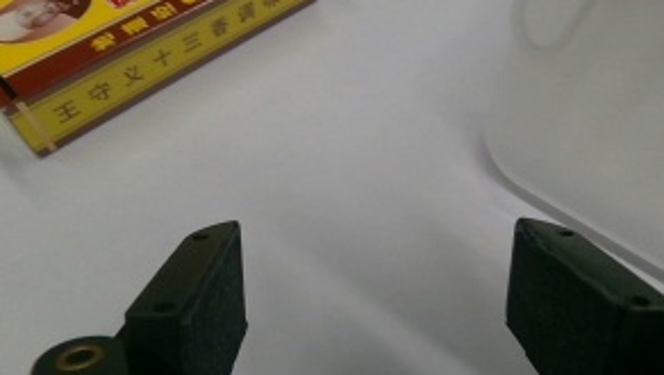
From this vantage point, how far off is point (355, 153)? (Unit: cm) 16.9 cm
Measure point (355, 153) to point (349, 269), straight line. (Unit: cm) 4.3 cm
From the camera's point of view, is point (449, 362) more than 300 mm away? no
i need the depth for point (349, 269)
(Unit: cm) 14.5 cm
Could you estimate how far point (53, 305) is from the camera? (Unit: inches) 5.3 in
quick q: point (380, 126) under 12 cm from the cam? no
